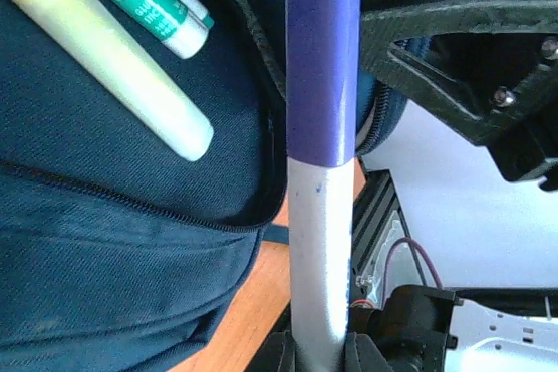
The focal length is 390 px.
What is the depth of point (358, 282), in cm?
53.3
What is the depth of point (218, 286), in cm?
19.1
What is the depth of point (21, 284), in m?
0.119
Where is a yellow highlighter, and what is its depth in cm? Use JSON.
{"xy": [56, 0], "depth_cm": 12.5}
